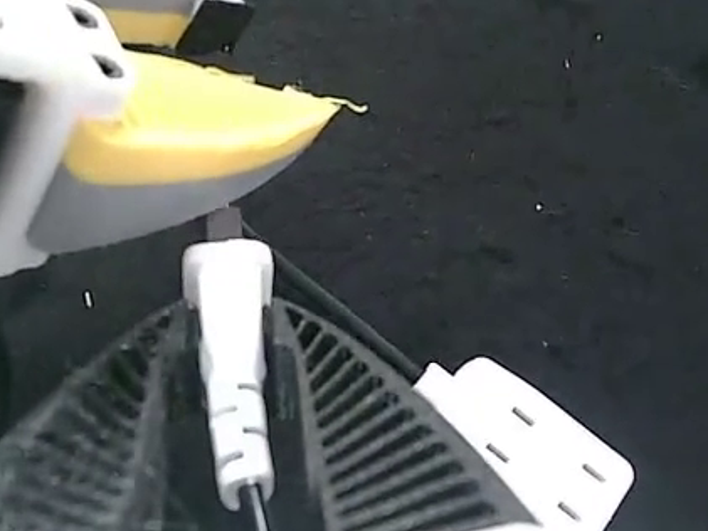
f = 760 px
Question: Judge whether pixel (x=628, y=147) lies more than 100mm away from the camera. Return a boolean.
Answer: True

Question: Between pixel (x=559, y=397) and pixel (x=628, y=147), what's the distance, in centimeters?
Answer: 9.6cm.

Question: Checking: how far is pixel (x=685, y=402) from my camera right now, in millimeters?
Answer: 237mm.

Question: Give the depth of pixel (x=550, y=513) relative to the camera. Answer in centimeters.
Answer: 19.2cm.

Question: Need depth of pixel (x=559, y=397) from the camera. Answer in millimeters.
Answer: 228mm.

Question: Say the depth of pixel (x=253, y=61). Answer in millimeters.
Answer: 251mm.

